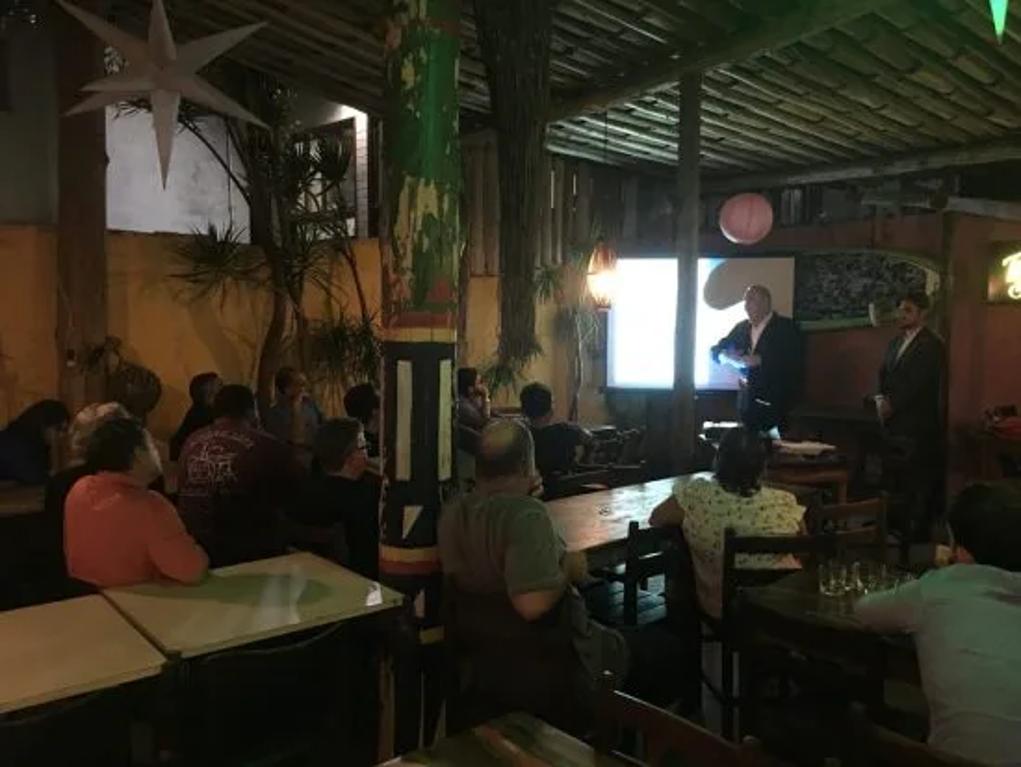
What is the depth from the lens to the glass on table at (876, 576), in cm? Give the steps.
Edges: (871, 562), (871, 592)
Physical span parallel to the image plane ≈ 10.2 cm
Apparent span = 592 - 562 = 30 px
Focal length ≈ 920 px
Distance from the camera = focal length * physical span / apparent span = 920 * 10.2 / 30 = 312.8 cm
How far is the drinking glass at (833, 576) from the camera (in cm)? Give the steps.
Edges: (833, 560), (833, 597)
Physical span parallel to the image plane ≈ 12.0 cm
Apparent span = 597 - 560 = 37 px
Distance from the camera = focal length * physical span / apparent span = 920 * 12.0 / 37 = 298.4 cm
